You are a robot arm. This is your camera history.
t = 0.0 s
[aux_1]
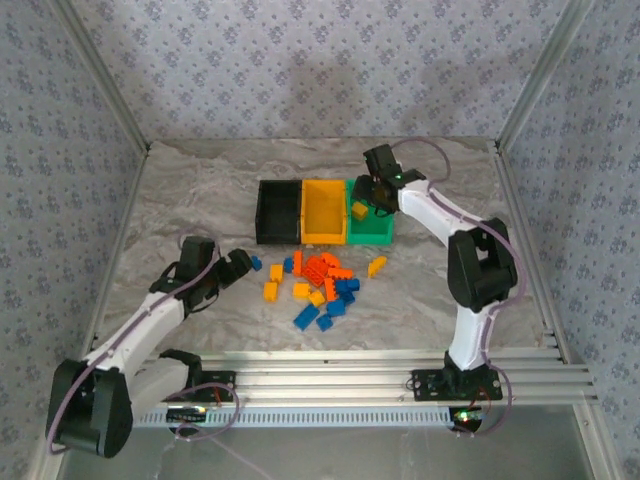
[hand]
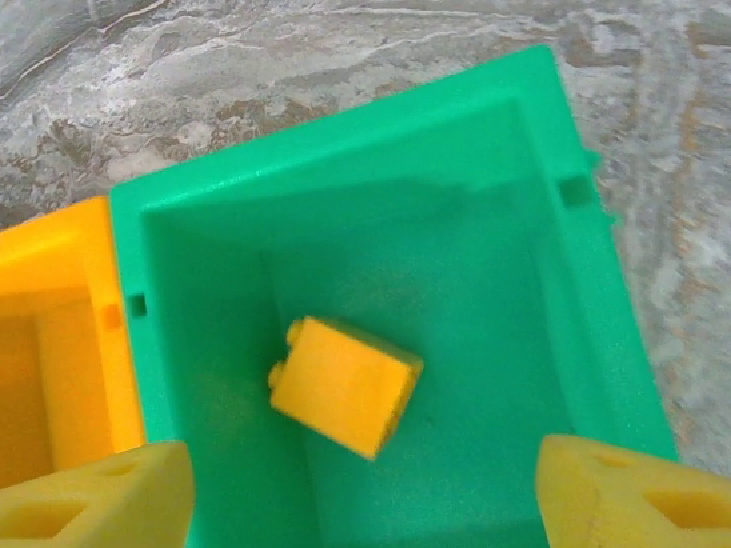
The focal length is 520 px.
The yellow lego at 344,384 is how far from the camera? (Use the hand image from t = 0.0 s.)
16.7 centimeters
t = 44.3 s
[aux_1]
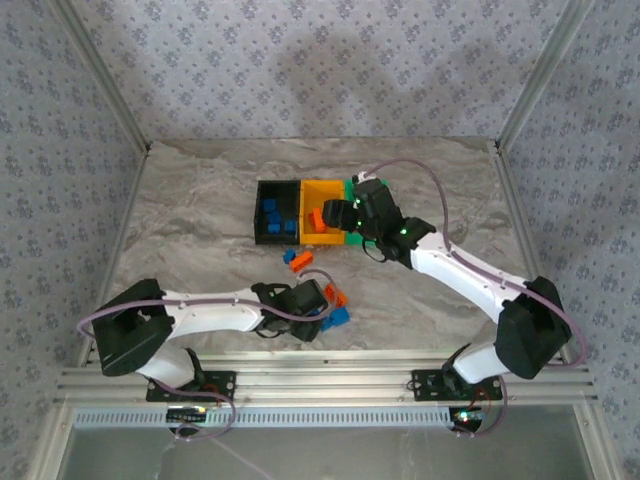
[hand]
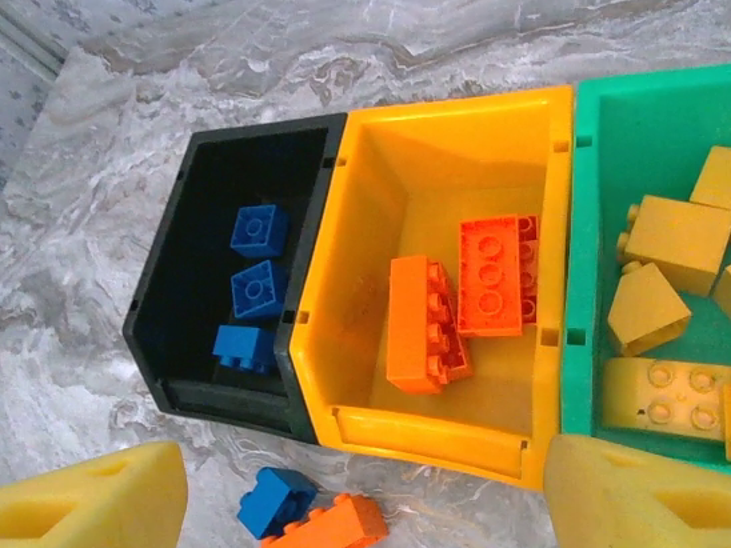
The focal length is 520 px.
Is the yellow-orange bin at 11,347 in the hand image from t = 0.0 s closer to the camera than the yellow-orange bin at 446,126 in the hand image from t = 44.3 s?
yep
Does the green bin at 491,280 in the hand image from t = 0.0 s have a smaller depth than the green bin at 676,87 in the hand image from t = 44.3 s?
yep
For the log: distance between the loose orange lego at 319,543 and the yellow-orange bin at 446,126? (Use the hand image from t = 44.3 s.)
22.2 centimeters
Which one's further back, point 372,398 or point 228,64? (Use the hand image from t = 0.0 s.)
point 228,64
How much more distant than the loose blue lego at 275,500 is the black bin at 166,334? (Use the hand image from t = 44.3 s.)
4.8 centimeters
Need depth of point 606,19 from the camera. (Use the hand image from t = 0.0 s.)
18.7 centimeters
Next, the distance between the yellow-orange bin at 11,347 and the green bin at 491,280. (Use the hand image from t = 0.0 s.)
20.8 centimeters
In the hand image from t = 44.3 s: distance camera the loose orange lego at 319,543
25.7 centimeters
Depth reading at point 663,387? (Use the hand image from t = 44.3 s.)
22.8 centimeters
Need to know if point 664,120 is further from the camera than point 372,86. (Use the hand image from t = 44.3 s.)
nope
